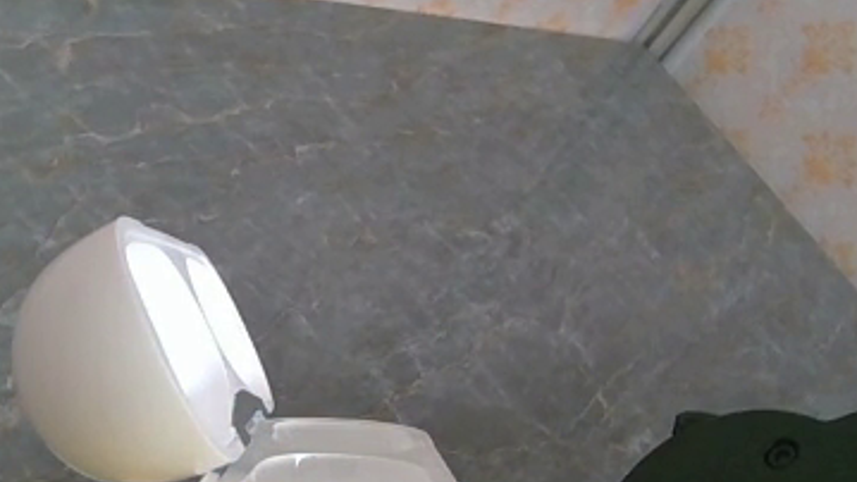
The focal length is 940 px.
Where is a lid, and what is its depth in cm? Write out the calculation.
Position in the image: (139, 373)
Opposite edges: (69, 249), (194, 474)
Size in pixels = √((194 - 69)² + (474 - 249)²) = 257 px
Physical size ≈ 1.9 cm
Distance = focal length × physical size / size in pixels = 940 × 1.9 / 257 = 6.9 cm
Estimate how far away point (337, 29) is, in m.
0.646
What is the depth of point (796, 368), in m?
0.620
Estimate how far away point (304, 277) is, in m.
0.470
